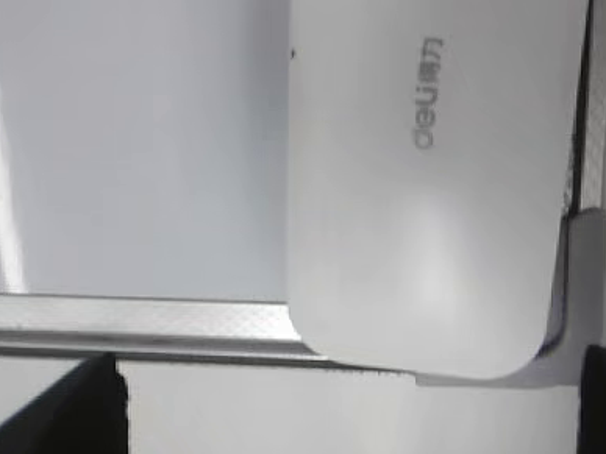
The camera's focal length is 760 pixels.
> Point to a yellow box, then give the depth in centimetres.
I can't answer that: there isn't a yellow box in the photo.
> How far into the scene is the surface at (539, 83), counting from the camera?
16.3 cm.
